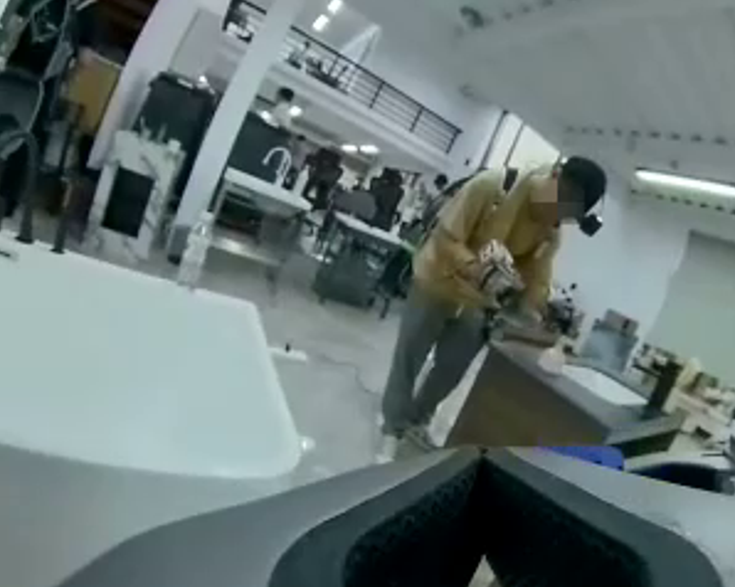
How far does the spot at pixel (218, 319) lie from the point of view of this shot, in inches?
40.6
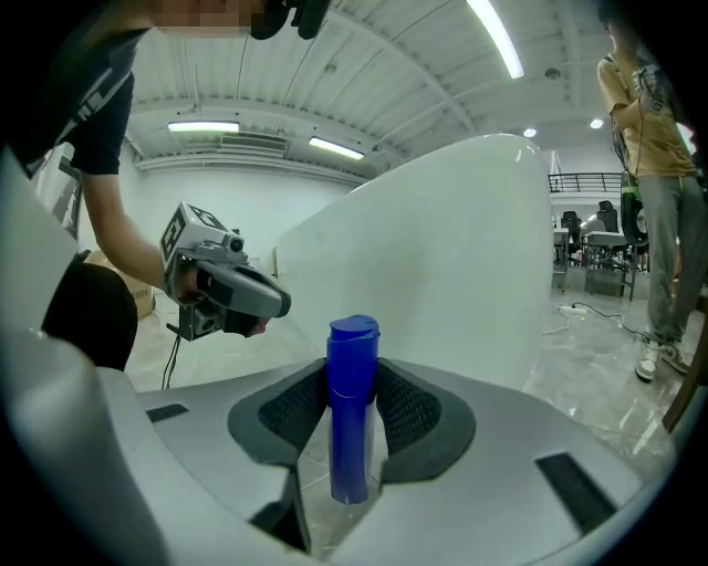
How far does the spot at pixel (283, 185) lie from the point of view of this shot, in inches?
133.1
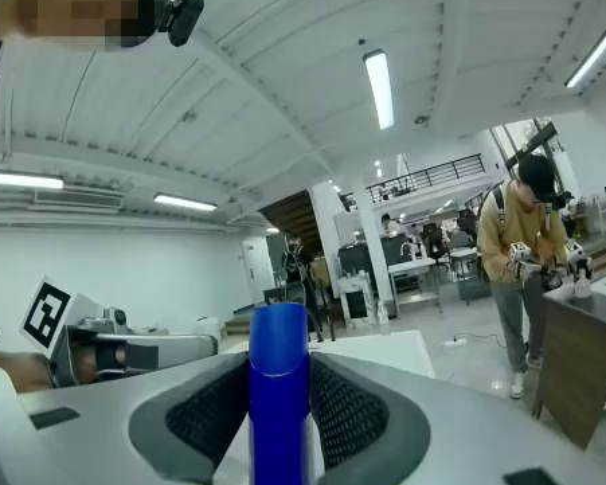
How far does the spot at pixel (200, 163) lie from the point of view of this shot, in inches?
102.8
